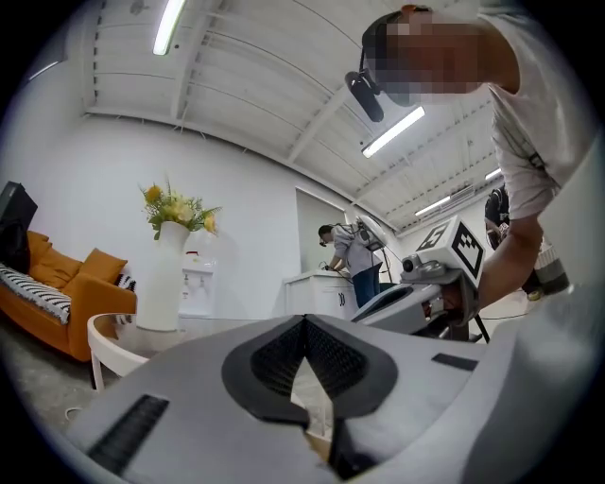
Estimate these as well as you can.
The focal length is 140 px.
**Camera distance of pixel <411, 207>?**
around 362.5 cm

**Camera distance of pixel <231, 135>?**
around 170.2 cm

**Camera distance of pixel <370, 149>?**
around 193.4 cm

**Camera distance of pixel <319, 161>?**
around 250.9 cm

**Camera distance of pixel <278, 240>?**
around 178.8 cm

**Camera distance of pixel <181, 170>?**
around 130.5 cm

